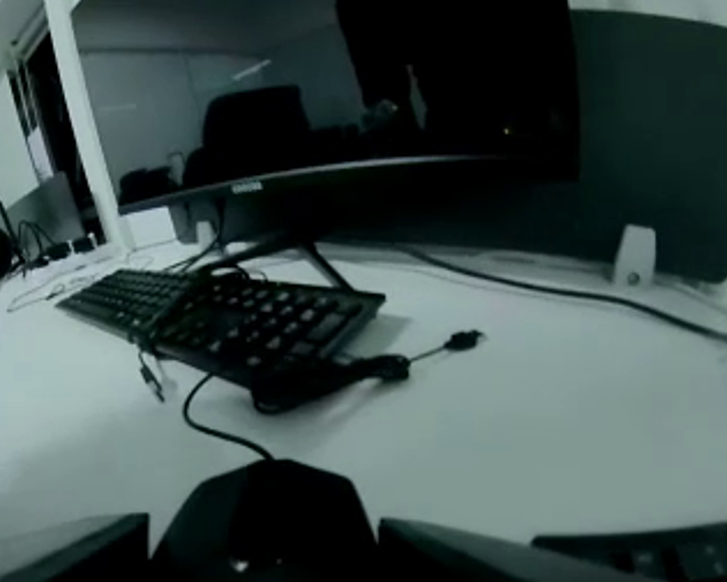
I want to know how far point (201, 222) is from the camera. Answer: Around 55.9 centimeters.
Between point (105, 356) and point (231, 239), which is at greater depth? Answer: Point (231, 239).
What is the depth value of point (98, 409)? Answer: Around 19.8 centimeters.
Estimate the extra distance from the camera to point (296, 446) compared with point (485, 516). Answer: Around 3.9 centimeters.
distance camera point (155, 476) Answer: Around 14.8 centimeters.
